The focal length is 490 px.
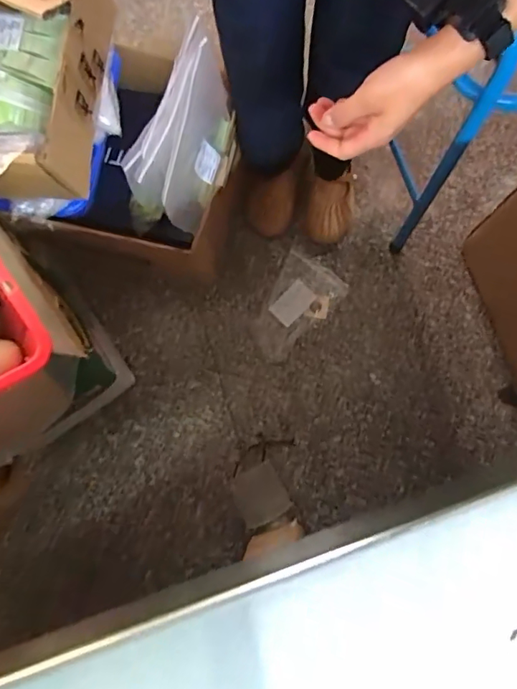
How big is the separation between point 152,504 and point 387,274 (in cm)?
59.6

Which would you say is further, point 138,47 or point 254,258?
point 138,47

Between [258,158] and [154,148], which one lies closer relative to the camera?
[154,148]

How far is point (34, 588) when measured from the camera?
87.3cm

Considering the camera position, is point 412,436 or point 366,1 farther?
point 412,436

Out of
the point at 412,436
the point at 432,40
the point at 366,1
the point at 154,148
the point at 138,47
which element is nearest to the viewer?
the point at 432,40

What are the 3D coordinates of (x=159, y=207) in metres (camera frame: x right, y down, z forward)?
(-0.155, -0.218, 0.769)

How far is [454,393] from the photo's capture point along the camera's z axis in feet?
2.882

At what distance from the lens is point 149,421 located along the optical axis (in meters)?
0.904

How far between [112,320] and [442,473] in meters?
0.660

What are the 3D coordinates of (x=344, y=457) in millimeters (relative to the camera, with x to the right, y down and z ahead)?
(156, 201, 880)

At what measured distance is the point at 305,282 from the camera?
902mm

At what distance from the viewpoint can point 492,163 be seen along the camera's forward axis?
3.108 feet

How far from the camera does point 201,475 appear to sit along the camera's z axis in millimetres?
885

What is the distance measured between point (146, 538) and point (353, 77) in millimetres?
797

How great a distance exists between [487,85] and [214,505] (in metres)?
0.757

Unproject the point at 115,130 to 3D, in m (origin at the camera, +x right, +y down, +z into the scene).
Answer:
(-0.211, -0.317, 0.713)

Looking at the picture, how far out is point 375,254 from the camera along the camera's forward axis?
3.043 ft

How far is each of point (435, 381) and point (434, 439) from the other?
4.15 inches

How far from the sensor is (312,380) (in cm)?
89.9

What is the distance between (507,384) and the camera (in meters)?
0.867

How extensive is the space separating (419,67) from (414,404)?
0.644 m

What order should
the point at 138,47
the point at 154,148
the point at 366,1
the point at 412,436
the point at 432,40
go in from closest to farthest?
1. the point at 432,40
2. the point at 366,1
3. the point at 154,148
4. the point at 412,436
5. the point at 138,47
